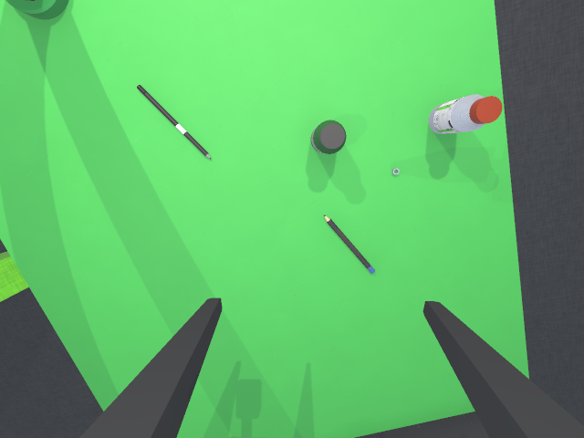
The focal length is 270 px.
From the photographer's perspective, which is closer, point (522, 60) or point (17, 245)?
point (17, 245)

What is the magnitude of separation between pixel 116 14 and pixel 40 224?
0.356 meters

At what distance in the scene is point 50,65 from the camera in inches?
15.55

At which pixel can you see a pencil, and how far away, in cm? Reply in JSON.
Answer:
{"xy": [349, 245], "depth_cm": 45.4}

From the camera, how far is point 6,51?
0.391 metres

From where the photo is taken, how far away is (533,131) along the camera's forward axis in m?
1.142

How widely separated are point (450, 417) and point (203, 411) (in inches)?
20.07

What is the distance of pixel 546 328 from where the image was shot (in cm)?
138.2

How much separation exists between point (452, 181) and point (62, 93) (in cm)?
61.9

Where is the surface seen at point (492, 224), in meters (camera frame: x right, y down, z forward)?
(0.337, 0.008, 0.452)

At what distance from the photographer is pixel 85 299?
492 mm

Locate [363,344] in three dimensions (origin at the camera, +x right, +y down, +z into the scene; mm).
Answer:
(137, 240, 514)

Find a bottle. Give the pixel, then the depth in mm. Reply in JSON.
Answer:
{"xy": [328, 137], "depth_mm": 334}

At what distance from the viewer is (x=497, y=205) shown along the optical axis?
0.445 m

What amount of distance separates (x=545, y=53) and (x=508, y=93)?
186 mm

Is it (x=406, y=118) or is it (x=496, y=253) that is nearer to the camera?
(x=406, y=118)

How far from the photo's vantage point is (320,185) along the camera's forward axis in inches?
17.23

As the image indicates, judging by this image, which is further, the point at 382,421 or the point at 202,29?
the point at 382,421

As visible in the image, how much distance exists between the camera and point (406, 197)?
17.40 inches

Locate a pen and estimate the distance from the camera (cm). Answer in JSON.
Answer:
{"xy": [173, 121], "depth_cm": 40.7}
